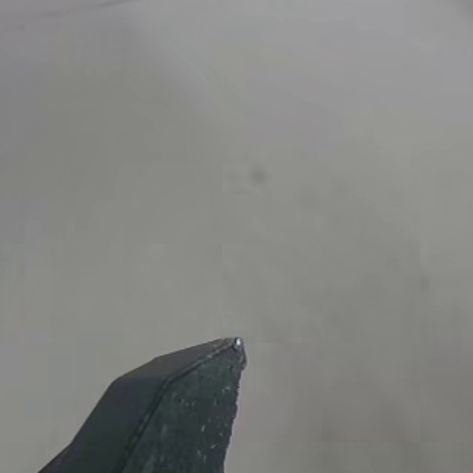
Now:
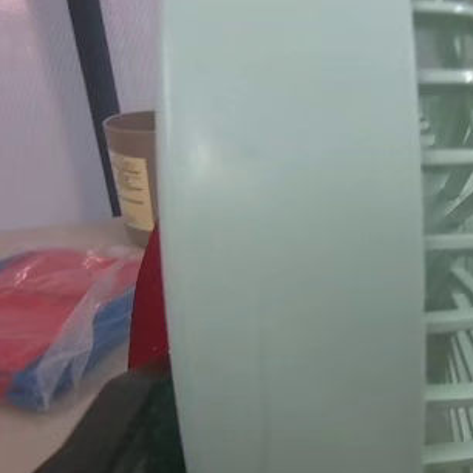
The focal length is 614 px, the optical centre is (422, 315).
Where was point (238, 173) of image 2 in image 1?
out of view
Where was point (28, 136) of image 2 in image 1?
out of view
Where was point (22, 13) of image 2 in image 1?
out of view
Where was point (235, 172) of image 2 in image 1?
out of view
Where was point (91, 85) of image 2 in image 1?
out of view
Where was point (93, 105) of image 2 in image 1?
out of view
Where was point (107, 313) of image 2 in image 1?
out of view
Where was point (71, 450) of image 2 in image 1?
on the gripper
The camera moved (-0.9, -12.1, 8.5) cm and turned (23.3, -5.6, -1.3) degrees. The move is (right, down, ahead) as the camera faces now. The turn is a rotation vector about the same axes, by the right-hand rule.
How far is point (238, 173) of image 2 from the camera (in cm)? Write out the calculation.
Match in image 1: out of view, so can't triangulate
Depth by eye ≈ 5.5 cm
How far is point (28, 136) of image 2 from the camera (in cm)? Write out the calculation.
Match in image 1: out of view, so can't triangulate
Depth by eye ≈ 59.2 cm
